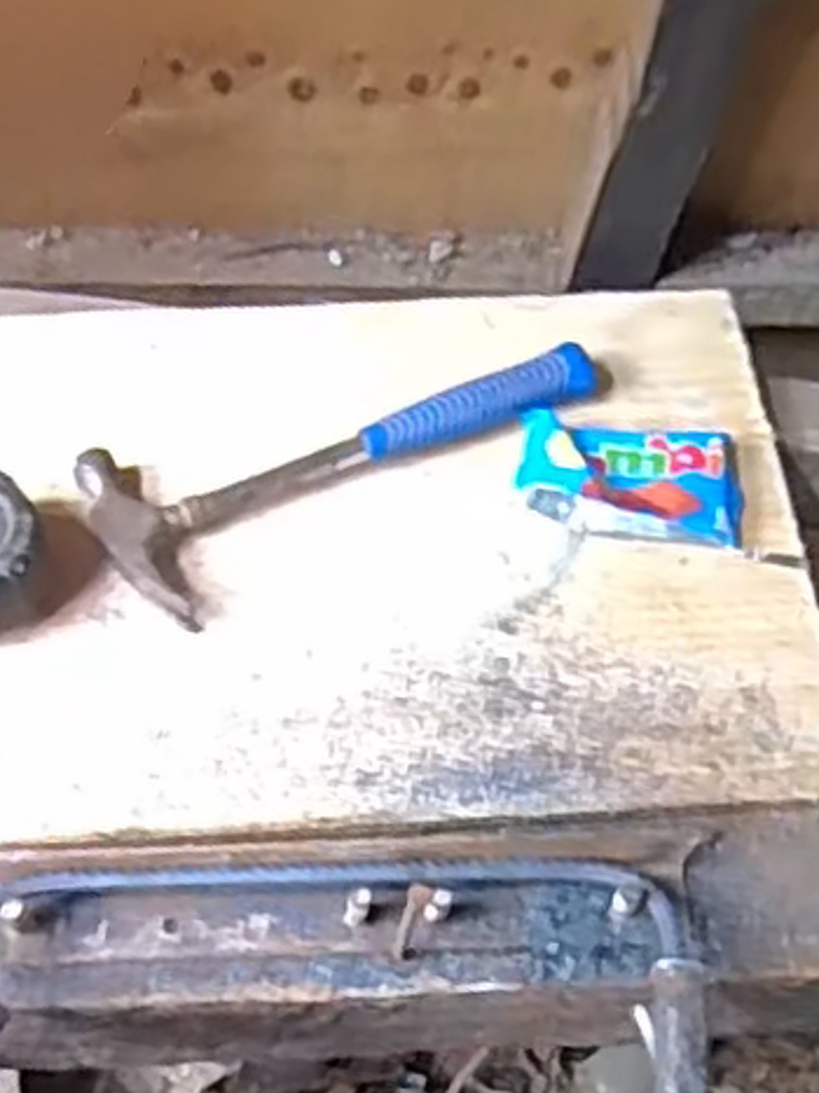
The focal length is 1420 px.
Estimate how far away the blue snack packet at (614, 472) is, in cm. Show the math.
Endpoints: (514, 472), (742, 497)
Real size ~ 11.2 cm
Apparent size = sqrt((742 - 514)**2 + (497 - 472)**2) = 229 px
Depth = focal length * real size / apparent size = 1420 * 11.2 / 229 = 69.4 cm
